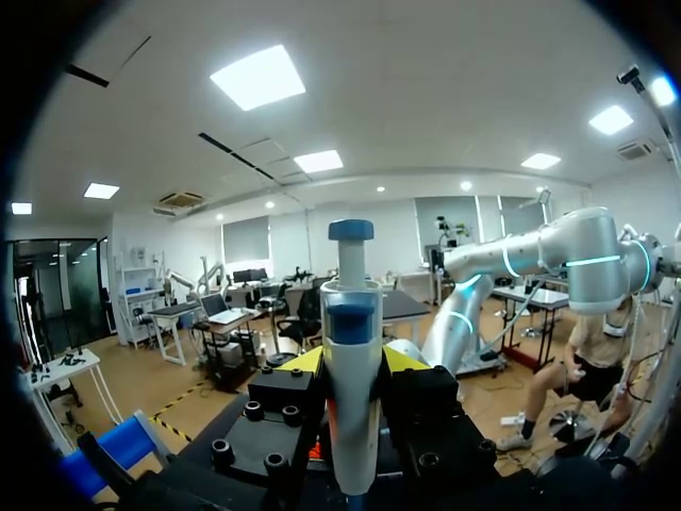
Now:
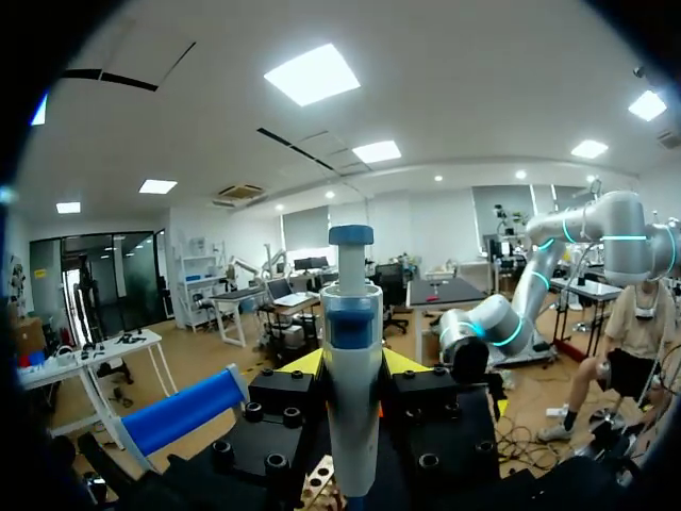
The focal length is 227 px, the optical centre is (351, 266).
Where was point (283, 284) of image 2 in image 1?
[218, 300]
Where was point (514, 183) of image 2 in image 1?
[458, 194]
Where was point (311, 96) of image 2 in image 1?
[255, 100]
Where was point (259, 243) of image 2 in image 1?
[196, 255]
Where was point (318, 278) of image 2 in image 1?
[257, 291]
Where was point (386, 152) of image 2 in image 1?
[328, 162]
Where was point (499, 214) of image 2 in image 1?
[441, 226]
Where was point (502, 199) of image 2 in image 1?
[445, 210]
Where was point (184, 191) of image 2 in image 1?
[127, 196]
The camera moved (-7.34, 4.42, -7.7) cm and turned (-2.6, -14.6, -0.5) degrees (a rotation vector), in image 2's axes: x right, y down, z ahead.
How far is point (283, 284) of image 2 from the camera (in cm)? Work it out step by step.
Match in image 1: (218, 300)
Lens distortion: too large to triangulate
Estimated depth ≈ 251.9 cm
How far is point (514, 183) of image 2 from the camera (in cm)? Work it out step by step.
Match in image 1: (458, 194)
Lens distortion: too large to triangulate
Estimated depth ≈ 399.0 cm
